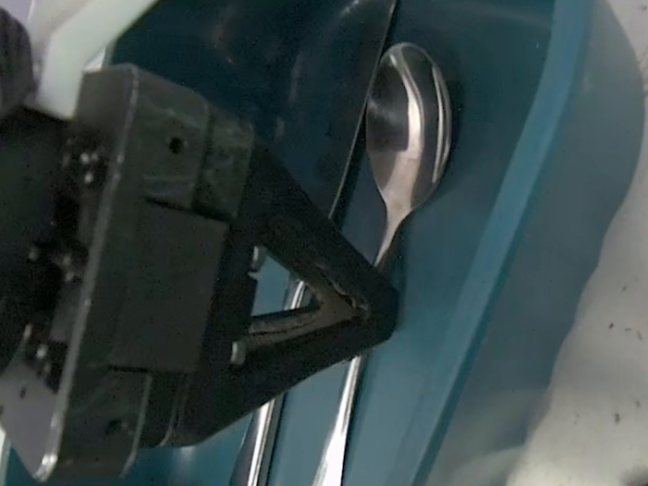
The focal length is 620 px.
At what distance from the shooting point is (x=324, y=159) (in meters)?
0.232

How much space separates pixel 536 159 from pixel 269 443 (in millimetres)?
167

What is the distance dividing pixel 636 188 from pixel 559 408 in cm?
5.7

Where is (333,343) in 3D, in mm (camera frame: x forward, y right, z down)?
(176, 4, 27)

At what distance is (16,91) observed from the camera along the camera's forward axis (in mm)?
136

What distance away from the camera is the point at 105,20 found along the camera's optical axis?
0.144 meters

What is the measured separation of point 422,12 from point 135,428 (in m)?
0.149

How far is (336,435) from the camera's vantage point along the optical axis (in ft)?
0.693

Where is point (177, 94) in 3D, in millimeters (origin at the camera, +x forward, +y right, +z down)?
(125, -25, -25)

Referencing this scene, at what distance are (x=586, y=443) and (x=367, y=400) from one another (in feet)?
0.254

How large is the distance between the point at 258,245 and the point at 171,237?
2.6cm

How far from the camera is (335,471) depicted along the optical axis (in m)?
0.210

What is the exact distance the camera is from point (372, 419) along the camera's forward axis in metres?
0.202

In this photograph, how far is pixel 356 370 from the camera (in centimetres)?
20.7

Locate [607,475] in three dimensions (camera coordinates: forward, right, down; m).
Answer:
(0.141, 0.071, 0.055)

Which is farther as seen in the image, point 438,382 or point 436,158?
point 436,158

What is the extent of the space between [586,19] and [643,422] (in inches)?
3.65

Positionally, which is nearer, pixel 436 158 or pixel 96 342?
pixel 96 342

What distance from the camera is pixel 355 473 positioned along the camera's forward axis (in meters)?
0.204

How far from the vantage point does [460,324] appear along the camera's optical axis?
10.4 centimetres
